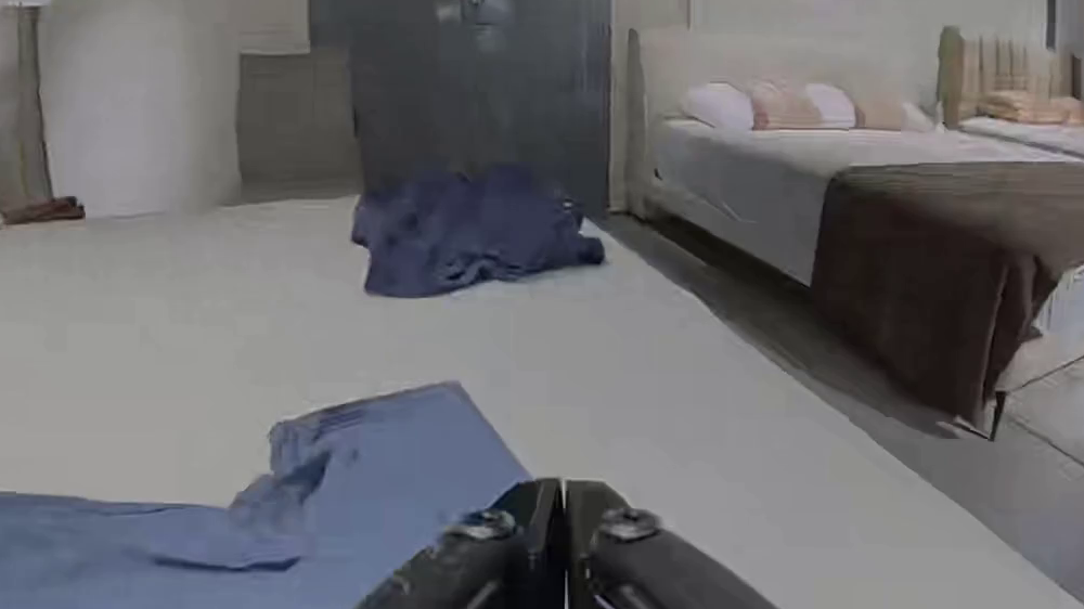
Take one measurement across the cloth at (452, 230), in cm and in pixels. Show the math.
Actual size ≈ 32.5 cm
Endpoints: (366, 247), (578, 207)
Size in the image = √((578 − 366)² + (247 − 207)²) = 216 px
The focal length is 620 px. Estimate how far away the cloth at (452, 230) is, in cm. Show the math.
Distance from the camera = focal length × actual size ÷ size in the image = 620 × 32.5 ÷ 216 = 93.3 cm
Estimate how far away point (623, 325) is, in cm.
66.2
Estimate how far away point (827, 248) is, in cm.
170.9
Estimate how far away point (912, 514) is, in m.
0.36
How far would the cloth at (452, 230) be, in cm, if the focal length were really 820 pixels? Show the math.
Distance from the camera = focal length × actual size ÷ size in the image = 820 × 32.5 ÷ 216 = 123.4 cm
